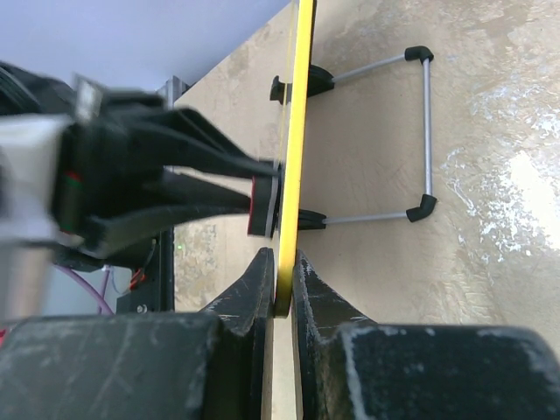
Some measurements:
**Question:** The surface at 277,104 and the eraser at 262,206: which is further from the camera?
A. the eraser at 262,206 B. the surface at 277,104
**Answer:** B. the surface at 277,104

**Question:** Is the surface at 197,262 out past 22 centimeters from the camera?
A. Yes B. No
**Answer:** A. Yes

**Question:** Compute the norm of the vector from the eraser at 262,206 to the surface at 176,37.
A. 22 centimeters B. 6 centimeters C. 11 centimeters D. 43 centimeters
**Answer:** D. 43 centimeters

